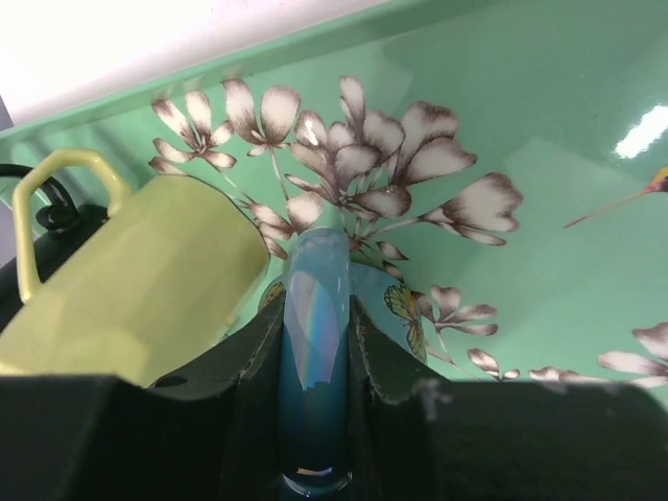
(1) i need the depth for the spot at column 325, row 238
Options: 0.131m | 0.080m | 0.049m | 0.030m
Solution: 0.131m
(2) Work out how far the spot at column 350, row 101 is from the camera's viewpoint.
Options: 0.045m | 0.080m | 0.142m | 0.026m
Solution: 0.142m
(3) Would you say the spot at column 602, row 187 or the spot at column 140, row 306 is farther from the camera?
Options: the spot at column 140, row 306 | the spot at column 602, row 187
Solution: the spot at column 140, row 306
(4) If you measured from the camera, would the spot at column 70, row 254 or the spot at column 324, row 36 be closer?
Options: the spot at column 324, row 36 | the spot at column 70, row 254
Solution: the spot at column 324, row 36
